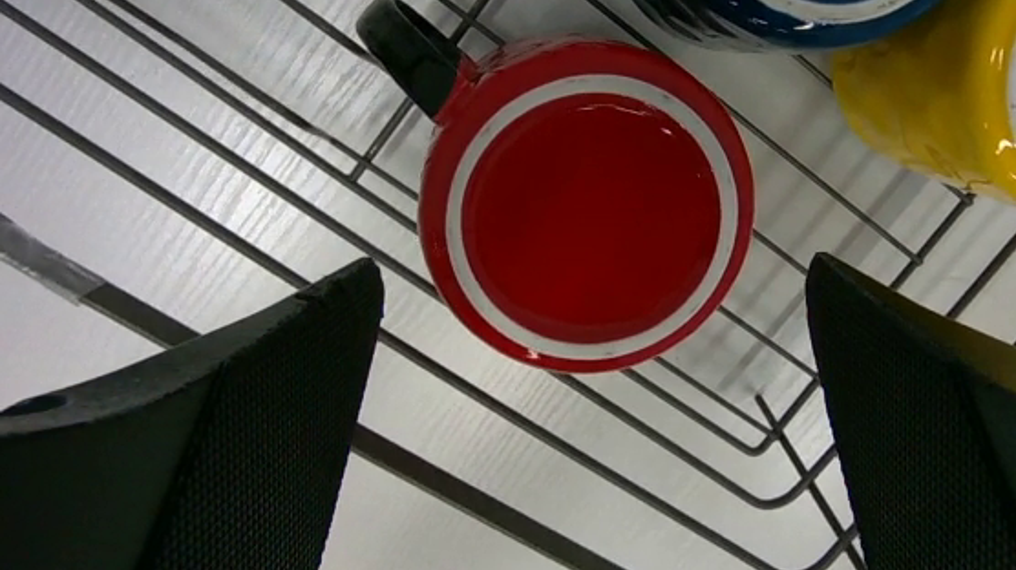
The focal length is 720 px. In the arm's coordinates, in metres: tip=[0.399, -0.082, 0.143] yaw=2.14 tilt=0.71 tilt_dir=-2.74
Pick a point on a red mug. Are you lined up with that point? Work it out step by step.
Red mug: pixel (587, 198)
Where the gripper would land, going straight down: (576, 245)
Gap right in the picture ≈ 0.003 m
Gap up in the picture ≈ 0.011 m
Picture right, in the arm's axes = (cos(yaw), sin(yaw)) = (cos(2.14), sin(2.14)) = (-0.539, 0.842)
Picture up, in the arm's axes = (-sin(yaw), cos(yaw)) = (-0.842, -0.539)
Move = gap right * picture right + gap up * picture up = 0.003 * (-0.539, 0.842) + 0.011 * (-0.842, -0.539) = (-0.011, -0.003) m
Goal = tip + move = (0.399, -0.082) + (-0.011, -0.003) = (0.388, -0.085) m
Length of the move = sqrt((-0.011)^2 + (-0.003)^2) = 0.011 m
Lined up (within 0.02 m)? 0.011 < 0.02, so yes
